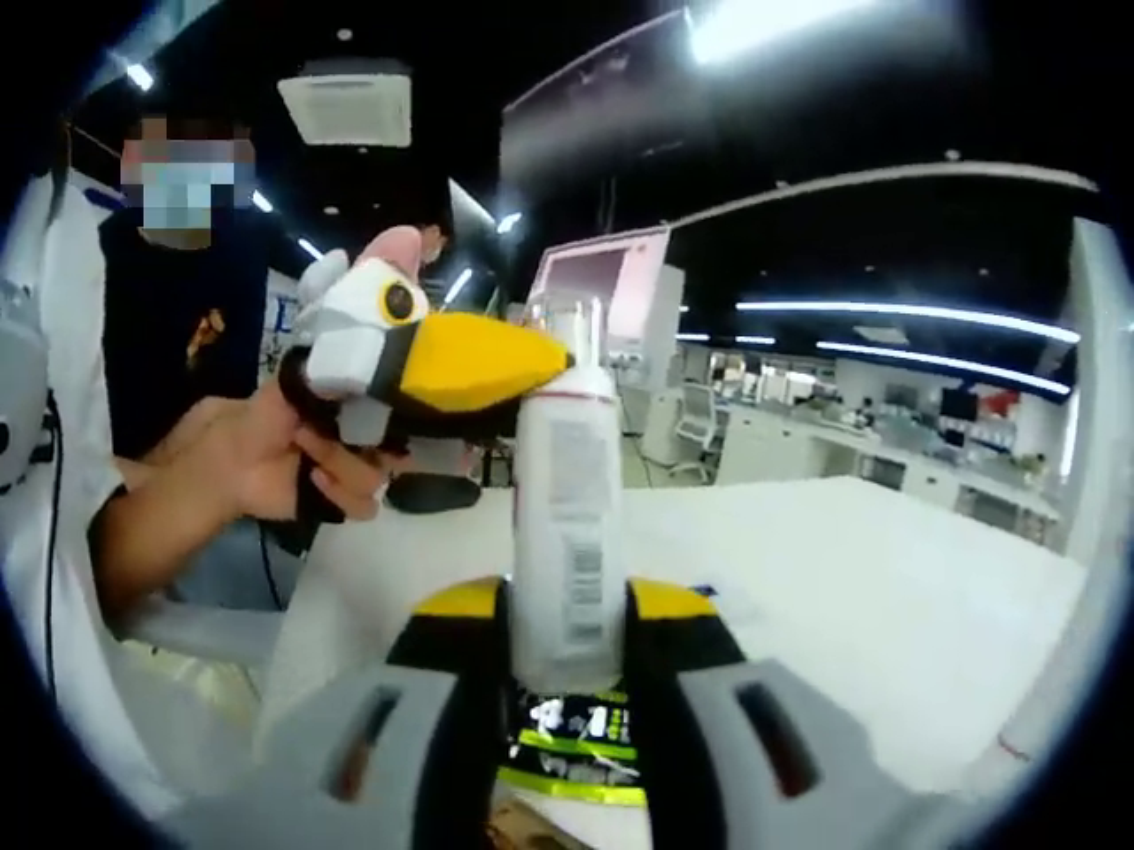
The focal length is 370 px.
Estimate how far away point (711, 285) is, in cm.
495.6
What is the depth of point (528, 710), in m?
0.13
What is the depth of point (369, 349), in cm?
11.4
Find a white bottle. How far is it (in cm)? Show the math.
Position in the image: (569, 571)
Opposite edges: (516, 492), (620, 497)
Size in pixels = √((620 - 516)² + (497 - 492)²) = 104 px
Physical size ≈ 2.8 cm
Depth = focal length · physical size / size in pixels = 370 · 2.8 / 104 = 10.0 cm
